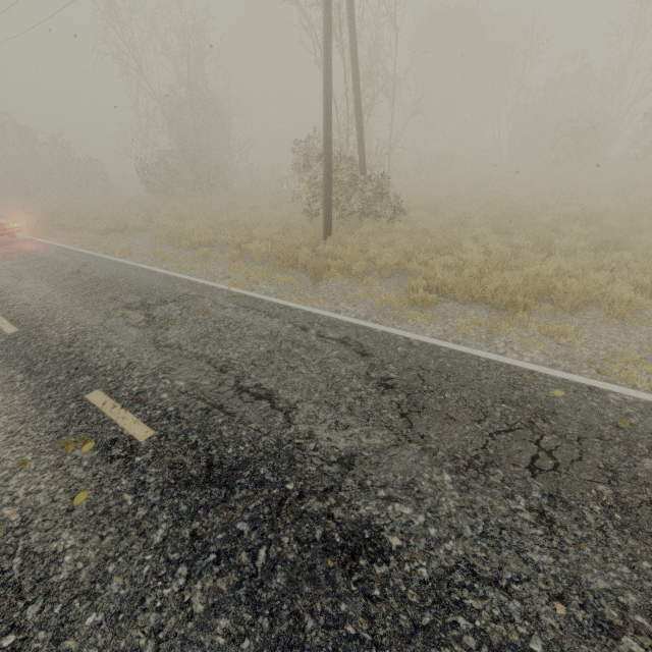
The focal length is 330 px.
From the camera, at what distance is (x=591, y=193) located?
44.6 ft

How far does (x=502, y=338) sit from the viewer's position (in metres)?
5.39

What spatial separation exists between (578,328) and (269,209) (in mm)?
15002

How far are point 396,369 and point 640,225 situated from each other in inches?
384

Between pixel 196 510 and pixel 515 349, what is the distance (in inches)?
189

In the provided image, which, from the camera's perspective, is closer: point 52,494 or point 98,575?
point 98,575

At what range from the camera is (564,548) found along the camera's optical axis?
2457 millimetres

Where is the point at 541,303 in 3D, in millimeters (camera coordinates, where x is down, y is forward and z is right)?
(-447, 6352, 4198)

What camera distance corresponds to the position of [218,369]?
480 centimetres

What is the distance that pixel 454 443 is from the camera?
3.37 m

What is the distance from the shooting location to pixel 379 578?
7.79 feet

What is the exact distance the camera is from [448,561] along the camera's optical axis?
243 cm

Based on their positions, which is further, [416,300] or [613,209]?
[613,209]

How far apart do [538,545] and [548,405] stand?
177 centimetres

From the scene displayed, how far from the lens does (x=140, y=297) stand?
7523mm

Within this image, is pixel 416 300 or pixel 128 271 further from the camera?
pixel 128 271

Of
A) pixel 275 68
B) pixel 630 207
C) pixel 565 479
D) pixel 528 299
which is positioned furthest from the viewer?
pixel 275 68

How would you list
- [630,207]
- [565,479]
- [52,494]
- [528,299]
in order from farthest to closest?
[630,207] → [528,299] → [52,494] → [565,479]

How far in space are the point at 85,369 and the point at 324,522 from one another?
14.7 feet

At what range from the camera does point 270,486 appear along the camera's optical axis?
308cm
